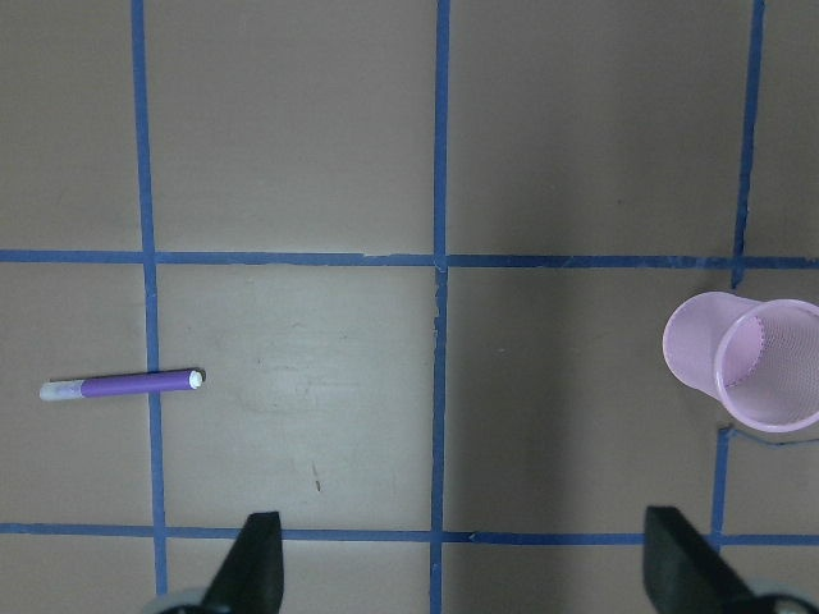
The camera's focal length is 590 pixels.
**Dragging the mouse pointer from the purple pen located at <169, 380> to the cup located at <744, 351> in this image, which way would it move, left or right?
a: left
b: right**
b

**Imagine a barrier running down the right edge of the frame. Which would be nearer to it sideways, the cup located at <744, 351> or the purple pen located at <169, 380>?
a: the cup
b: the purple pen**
a

